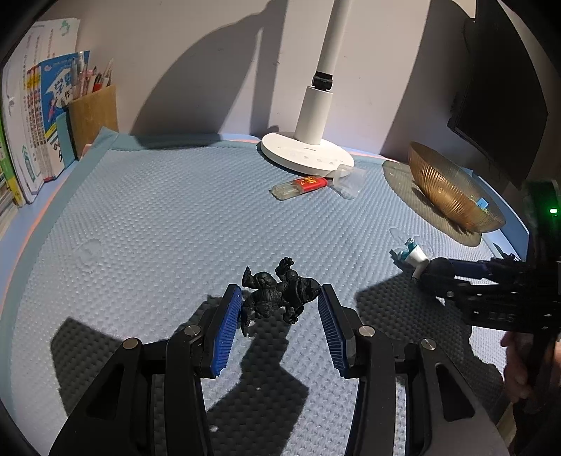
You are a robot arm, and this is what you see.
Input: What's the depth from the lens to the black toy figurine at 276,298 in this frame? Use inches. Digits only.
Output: 4.6
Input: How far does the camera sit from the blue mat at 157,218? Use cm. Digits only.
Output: 18.4
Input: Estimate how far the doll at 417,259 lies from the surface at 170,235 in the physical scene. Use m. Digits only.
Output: 0.239
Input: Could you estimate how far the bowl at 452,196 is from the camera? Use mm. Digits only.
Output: 252
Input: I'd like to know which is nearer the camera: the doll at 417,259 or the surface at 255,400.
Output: surface at 255,400
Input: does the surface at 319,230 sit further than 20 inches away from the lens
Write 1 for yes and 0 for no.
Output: 0
